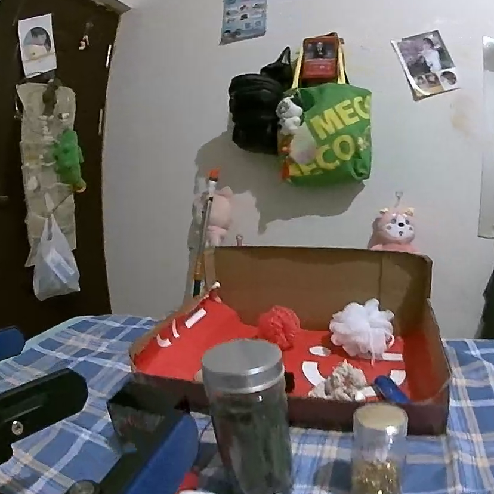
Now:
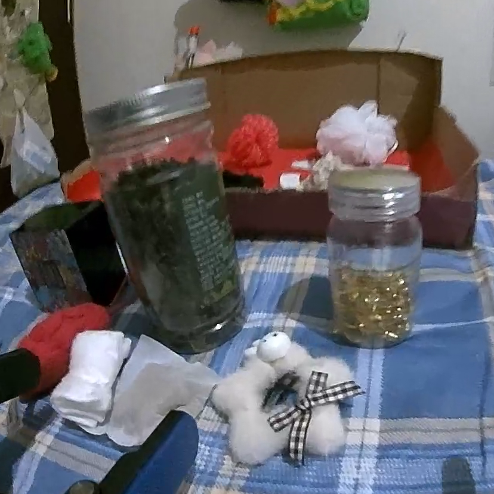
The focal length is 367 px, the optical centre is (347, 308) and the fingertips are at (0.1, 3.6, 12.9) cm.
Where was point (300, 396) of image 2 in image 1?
out of view
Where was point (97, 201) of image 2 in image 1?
[176, 388]
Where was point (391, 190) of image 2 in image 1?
[391, 428]
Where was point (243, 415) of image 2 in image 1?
out of view
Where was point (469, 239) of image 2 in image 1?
[443, 428]
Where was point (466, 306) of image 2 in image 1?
[436, 480]
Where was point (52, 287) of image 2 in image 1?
[140, 446]
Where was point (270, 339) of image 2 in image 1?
out of view
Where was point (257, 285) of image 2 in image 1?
[298, 464]
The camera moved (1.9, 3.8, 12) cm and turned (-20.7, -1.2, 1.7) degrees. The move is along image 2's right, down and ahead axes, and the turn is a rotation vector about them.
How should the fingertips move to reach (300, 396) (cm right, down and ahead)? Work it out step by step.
In image 1: out of view, so can't triangulate
Estimated depth: about 14.3 cm
Right of the camera = (x - centre x) * depth / focal length = (300 - 347) * 14.3 / 367 = -1.8 cm
Down from the camera = (y - centre y) * depth / focal length = (396 - 308) * 14.3 / 367 = 3.4 cm
From the fingertips = (right, down, depth) - fingertips = (-1.8, 3.4, 14.3) - (0.1, 3.6, 12.9) = (-1.9, -0.2, 1.4) cm
Between the fingers? maybe
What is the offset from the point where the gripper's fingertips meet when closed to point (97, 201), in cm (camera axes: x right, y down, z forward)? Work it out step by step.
In image 1: (176, 388)
Lens distortion: too large to triangulate
Estimated depth: about 18.6 cm
Right of the camera: about -15.9 cm
Down from the camera: about -6.8 cm
From the fingertips = (right, down, depth) - fingertips = (-15.9, -6.8, 18.6) - (0.1, 3.6, 12.9) = (-16.0, -10.4, 5.7) cm
Between the fingers? no
